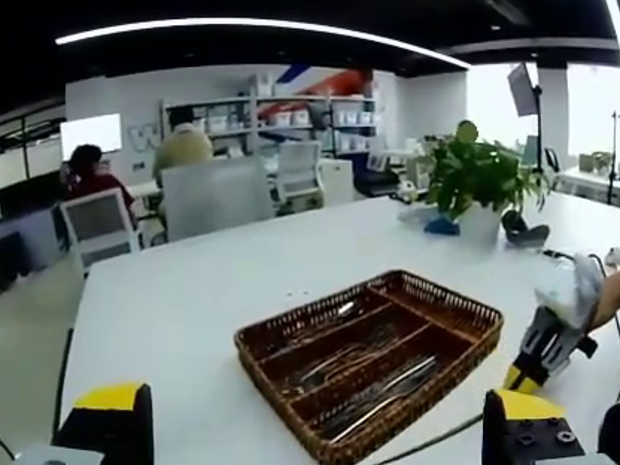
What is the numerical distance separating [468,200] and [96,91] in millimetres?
5520

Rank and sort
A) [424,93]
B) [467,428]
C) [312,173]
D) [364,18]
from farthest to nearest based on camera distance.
[424,93] > [364,18] > [312,173] > [467,428]

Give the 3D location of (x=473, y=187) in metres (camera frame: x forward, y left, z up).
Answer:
(0.766, -0.439, 0.125)

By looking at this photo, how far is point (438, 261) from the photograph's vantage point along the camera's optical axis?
75.1 centimetres

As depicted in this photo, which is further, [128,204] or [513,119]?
[513,119]

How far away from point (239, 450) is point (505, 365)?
0.387 metres

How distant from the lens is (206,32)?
3820 mm

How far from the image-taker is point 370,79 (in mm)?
5465

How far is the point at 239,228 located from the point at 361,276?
23.59 inches

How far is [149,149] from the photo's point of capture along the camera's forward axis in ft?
15.133

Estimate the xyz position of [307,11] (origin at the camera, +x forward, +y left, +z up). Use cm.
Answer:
(336.3, 6.1, 287.0)

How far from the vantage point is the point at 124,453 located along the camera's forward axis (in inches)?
2.41

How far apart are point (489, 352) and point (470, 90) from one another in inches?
234.49

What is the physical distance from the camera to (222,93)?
4934mm

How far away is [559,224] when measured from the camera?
0.934 metres

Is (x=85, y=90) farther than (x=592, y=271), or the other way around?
(x=85, y=90)

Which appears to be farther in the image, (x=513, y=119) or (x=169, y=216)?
(x=513, y=119)

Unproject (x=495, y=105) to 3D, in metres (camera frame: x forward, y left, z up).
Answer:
(4.512, -3.218, 2.263)

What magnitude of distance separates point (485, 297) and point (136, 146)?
17.453 ft

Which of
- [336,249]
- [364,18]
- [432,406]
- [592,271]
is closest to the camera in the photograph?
[592,271]

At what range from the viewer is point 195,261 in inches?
34.61

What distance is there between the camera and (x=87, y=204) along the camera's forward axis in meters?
1.641

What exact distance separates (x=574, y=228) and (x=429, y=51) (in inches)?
182.15
